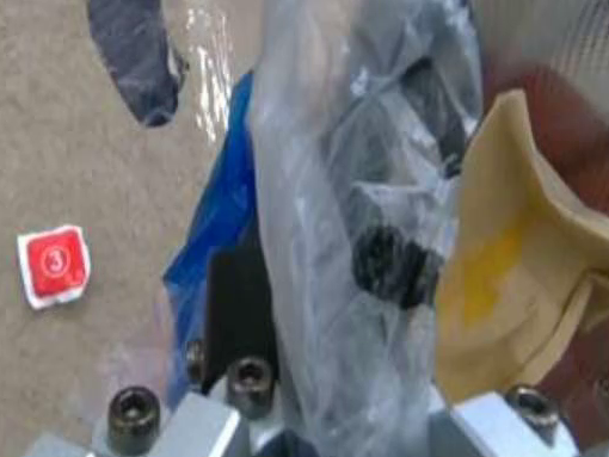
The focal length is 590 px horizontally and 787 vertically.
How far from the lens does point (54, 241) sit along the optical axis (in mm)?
414

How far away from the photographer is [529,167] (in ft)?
0.59

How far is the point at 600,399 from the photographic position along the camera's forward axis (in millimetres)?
220

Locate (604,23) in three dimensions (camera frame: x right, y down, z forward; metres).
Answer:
(0.091, -0.047, 0.191)

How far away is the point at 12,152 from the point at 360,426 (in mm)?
421

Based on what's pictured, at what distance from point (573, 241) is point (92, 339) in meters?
0.33

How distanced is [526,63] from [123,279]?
0.32 metres

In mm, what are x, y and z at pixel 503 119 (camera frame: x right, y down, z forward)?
(57, -24, 177)

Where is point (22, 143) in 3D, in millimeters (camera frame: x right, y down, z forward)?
(-221, -50, 434)

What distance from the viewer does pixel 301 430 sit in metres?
0.09

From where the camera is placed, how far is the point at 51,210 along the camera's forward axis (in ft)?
1.40

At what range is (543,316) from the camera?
19.5 cm

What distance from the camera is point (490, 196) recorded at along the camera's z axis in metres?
0.18

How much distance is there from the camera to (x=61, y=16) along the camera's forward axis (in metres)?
0.48

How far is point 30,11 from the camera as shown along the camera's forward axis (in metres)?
0.47
